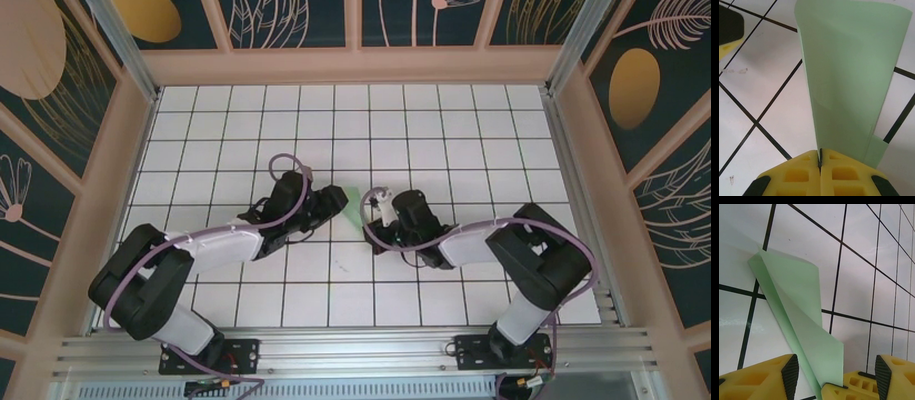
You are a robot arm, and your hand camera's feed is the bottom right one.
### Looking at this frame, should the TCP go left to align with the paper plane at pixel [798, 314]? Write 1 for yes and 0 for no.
1

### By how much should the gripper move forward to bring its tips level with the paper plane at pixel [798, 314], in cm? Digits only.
7.1

